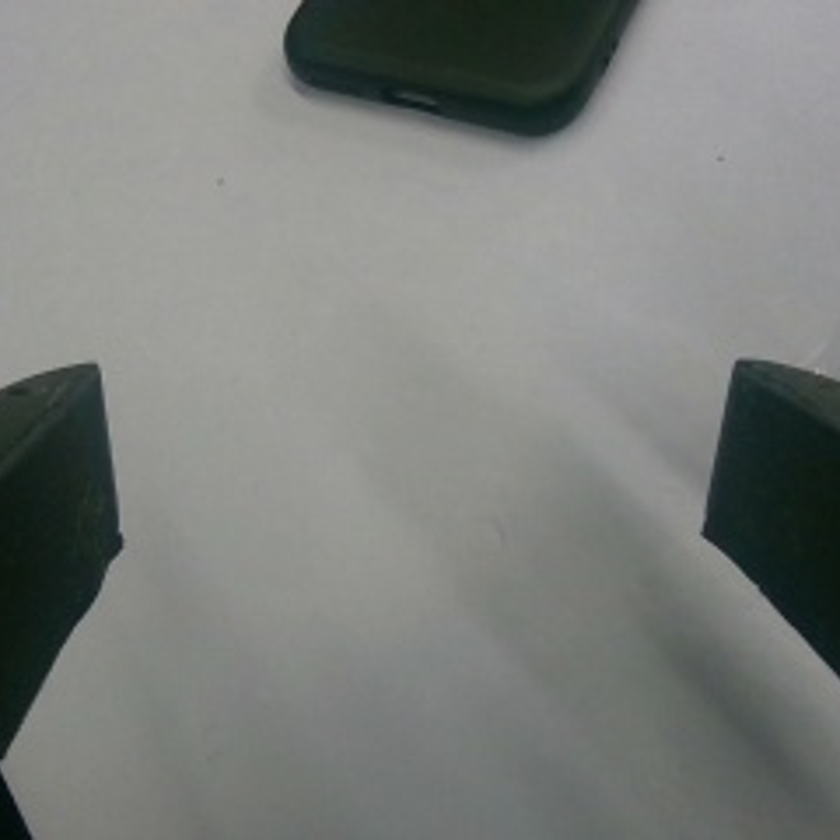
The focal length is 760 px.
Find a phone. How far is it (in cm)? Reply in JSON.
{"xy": [491, 61], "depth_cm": 16.5}
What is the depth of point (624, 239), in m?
0.151
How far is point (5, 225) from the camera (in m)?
0.203
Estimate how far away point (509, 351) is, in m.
0.149
